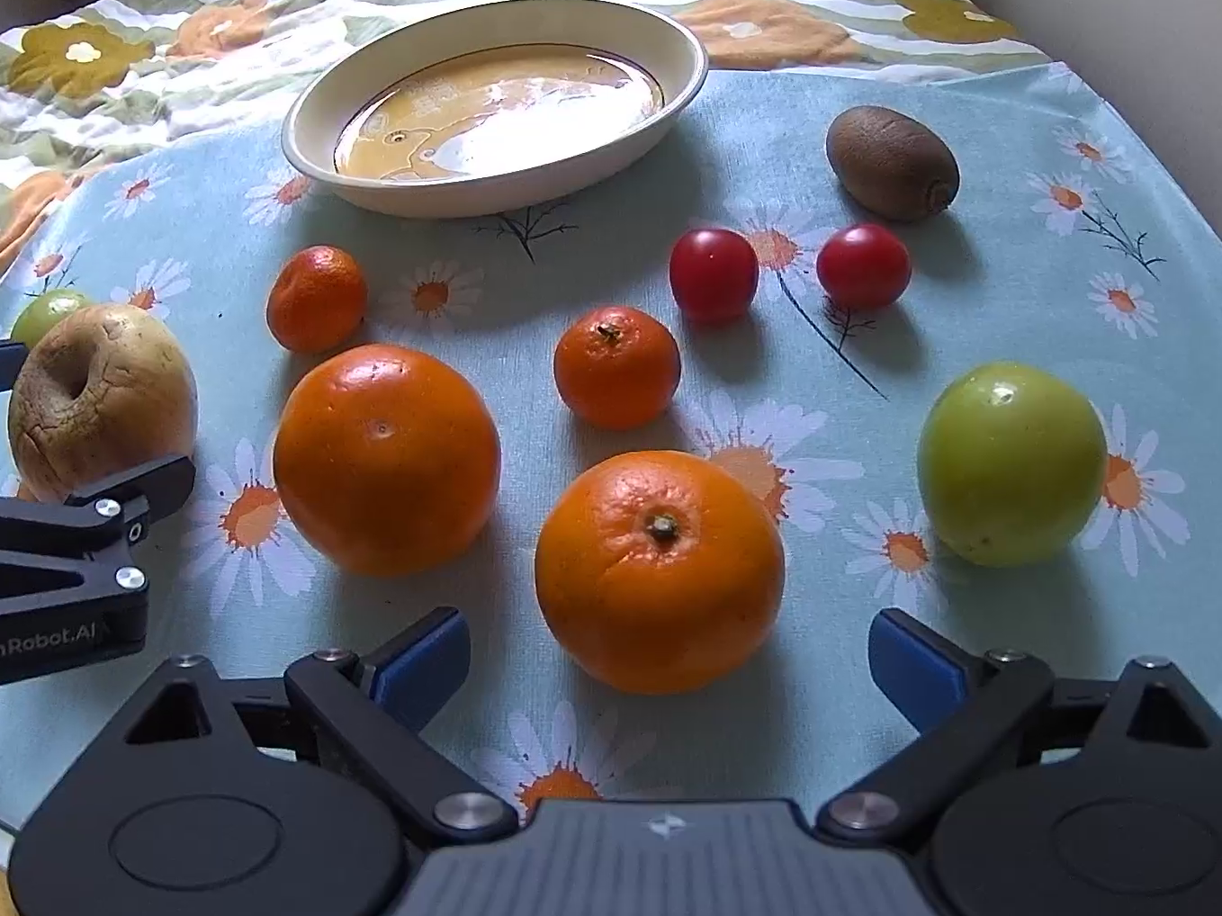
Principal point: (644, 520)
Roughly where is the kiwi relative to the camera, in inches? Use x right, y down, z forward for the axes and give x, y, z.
3.4, -4.8, 9.4
